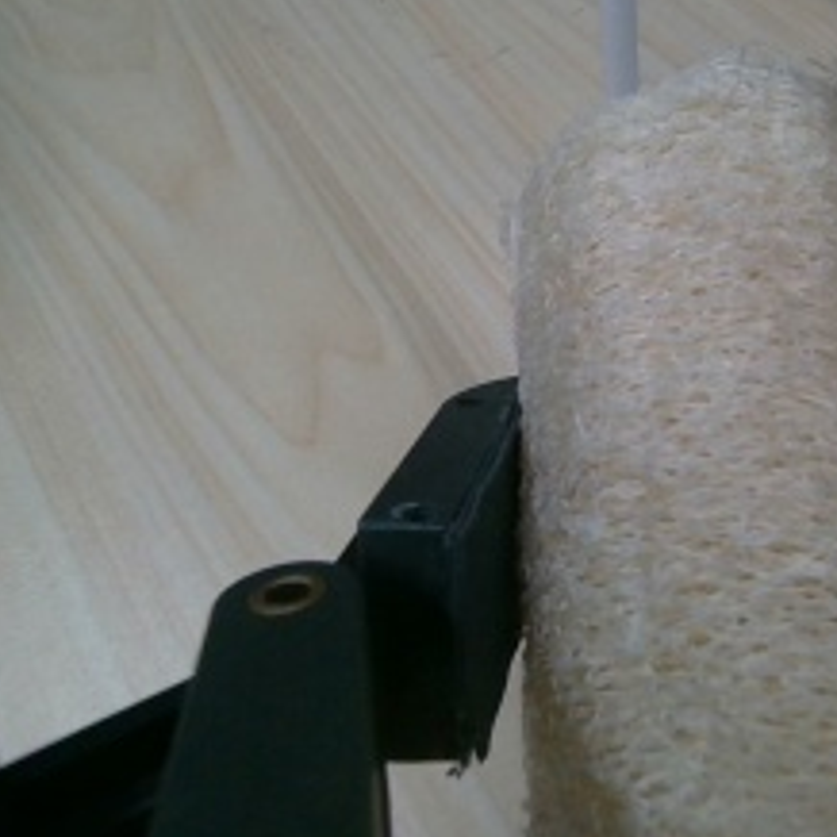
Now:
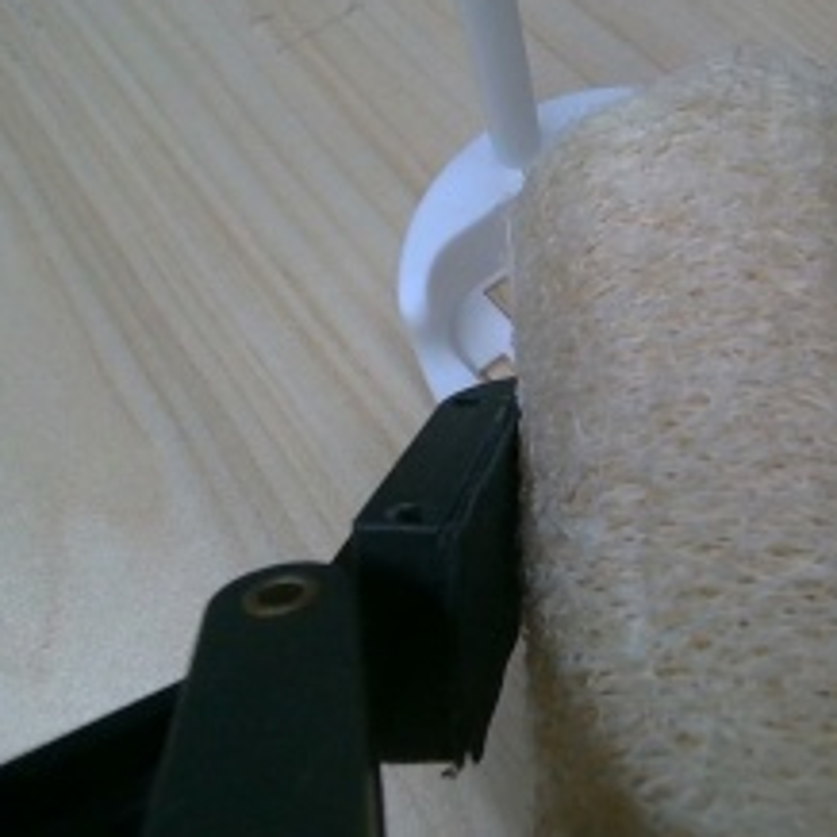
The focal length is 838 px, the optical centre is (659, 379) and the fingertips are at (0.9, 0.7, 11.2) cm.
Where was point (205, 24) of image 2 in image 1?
[402, 57]
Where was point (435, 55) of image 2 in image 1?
[559, 83]
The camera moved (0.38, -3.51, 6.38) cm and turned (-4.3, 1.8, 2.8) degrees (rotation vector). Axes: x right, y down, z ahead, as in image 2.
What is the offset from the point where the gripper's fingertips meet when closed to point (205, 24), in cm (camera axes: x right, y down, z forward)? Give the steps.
Match in image 1: (402, 57)
Lens distortion: small
Corrected for the turn = (402, 57) rotated by (4.3, -1.8, -2.8) degrees = (346, -7)
Parallax in x = 346 - 205 = 141 px
Pixels from centre = 346 - 659 = -313 px
Depth = (focal length × move right - pixels from centre × move ahead) / parallax = (838 × 0.38 - (-313) × 6.38) / 141 = (318.44 - (-1996.94)) / 141 = 2315.38 / 141 = 16.4 cm
Right of the camera = (x - centre x) × depth / focal length = (205 - 659) × 16.4 / 838 = -8.9 cm
Down from the camera = (y - centre y) × depth / focal length = (24 - 379) × 16.4 / 838 = -6.9 cm
From the fingertips = (right, down, depth) - fingertips = (-8.9, -6.9, 16.4) - (0.9, 0.7, 11.2) = (-9.8, -7.6, 5.2) cm
Between the fingers? no
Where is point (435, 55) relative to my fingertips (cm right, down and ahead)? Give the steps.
Match in image 1: (559, 83)
Lens distortion: small
Corrected for the turn = (559, 83) rotated by (4.3, -1.8, -2.8) degrees = (512, 15)
Parallax in x = 512 - 435 = 77 px
Pixels from centre = 512 - 659 = -147 px
Depth = (focal length × move right - pixels from centre × move ahead) / parallax = (838 × 0.38 - (-147) × 6.38) / 77 = (318.44 - (-937.86)) / 77 = 1256.3 / 77 = 16.3 cm
Right of the camera = (x - centre x) × depth / focal length = (435 - 659) × 16.3 / 838 = -4.4 cm
Down from the camera = (y - centre y) × depth / focal length = (55 - 379) × 16.3 / 838 = -6.3 cm
From the fingertips = (right, down, depth) - fingertips = (-4.4, -6.3, 16.3) - (0.9, 0.7, 11.2) = (-5.3, -7.0, 5.1) cm
Between the fingers? no
